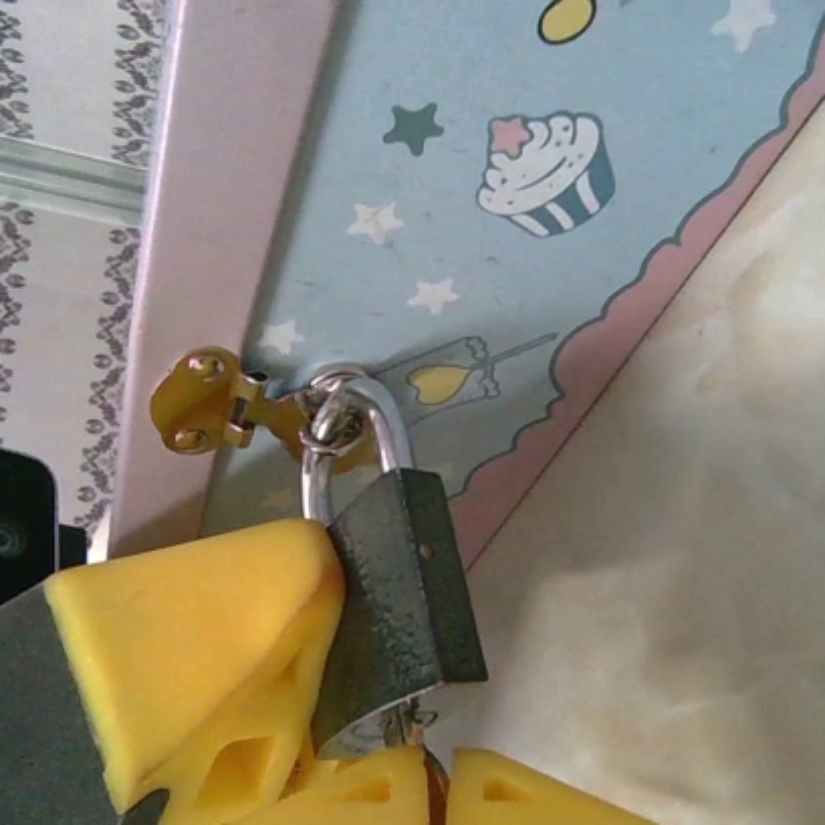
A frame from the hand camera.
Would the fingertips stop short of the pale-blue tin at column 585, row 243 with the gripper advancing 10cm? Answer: no
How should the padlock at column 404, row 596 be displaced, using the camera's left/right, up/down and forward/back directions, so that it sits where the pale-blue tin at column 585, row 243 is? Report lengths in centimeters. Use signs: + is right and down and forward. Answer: [+2.4, -4.6, +1.1]
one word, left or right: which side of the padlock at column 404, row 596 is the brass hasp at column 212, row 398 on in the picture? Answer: left
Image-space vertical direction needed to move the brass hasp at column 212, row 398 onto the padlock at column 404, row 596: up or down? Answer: down
